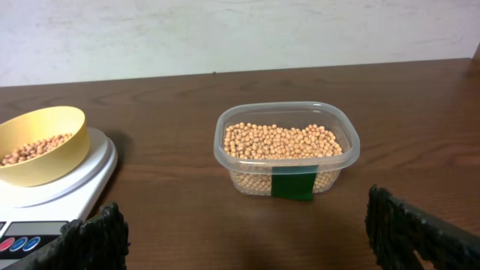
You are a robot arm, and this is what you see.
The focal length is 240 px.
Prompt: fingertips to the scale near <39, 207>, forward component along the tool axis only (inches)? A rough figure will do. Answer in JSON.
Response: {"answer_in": 6}

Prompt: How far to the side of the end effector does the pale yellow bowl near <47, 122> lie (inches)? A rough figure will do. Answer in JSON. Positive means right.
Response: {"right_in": -11}

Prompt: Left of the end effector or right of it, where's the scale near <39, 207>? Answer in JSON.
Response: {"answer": "left"}

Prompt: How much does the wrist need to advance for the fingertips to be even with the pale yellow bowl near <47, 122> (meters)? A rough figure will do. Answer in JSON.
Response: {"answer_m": 0.24}

